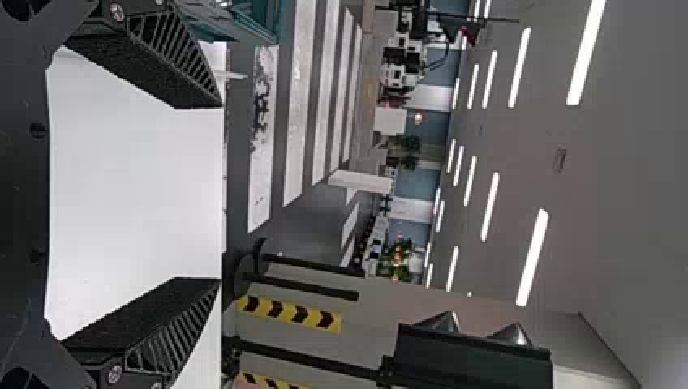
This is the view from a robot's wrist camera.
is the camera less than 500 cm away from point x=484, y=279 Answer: Nope
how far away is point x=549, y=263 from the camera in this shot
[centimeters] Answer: 361.4 cm
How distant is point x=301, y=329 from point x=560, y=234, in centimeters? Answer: 269.9 cm
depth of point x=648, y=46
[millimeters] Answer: 2574 mm
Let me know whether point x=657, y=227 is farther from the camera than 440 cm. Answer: Nope
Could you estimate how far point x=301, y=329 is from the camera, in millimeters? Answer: 2554 mm
